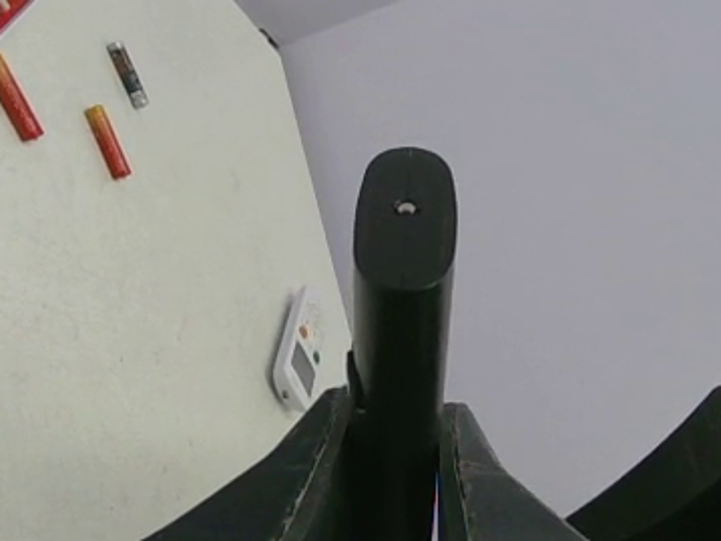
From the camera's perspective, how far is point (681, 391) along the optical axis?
2.606ft

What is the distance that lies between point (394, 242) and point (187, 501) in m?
0.380

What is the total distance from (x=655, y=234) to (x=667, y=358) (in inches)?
5.34

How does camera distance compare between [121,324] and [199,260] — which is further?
[199,260]

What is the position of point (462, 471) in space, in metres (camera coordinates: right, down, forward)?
(0.013, 0.026, 0.101)

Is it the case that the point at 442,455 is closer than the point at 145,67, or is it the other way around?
the point at 442,455

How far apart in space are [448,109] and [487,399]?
344 millimetres

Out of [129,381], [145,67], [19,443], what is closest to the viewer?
[19,443]

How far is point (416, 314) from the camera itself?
0.101 meters

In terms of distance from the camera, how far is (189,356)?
1.656ft

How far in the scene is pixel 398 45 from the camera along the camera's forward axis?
0.983 meters

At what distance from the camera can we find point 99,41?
1.754 feet

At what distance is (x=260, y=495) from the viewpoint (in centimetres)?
9.5

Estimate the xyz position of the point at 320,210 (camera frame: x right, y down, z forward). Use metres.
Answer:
(-0.046, -0.071, 0.962)

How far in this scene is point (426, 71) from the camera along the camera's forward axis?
0.963 meters

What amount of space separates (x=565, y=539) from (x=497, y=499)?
1.3cm

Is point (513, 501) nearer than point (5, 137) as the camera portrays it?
Yes

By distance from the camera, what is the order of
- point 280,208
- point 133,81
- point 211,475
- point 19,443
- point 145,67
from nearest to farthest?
point 19,443, point 211,475, point 133,81, point 145,67, point 280,208

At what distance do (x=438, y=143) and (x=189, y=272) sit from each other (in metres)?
0.469

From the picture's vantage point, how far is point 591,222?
0.861 meters

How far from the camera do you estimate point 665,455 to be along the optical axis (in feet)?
0.610

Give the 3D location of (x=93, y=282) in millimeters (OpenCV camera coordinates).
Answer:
(-141, 7, 432)
